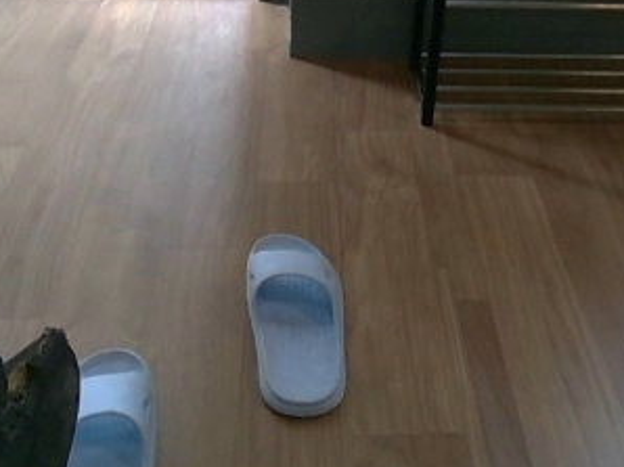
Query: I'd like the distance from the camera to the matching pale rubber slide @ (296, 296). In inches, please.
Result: 32.5 inches.
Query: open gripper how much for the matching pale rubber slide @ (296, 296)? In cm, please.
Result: 8.5 centimetres.
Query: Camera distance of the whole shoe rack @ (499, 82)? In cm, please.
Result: 128.5 centimetres.
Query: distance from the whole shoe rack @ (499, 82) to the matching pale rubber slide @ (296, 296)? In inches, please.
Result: 23.8 inches.
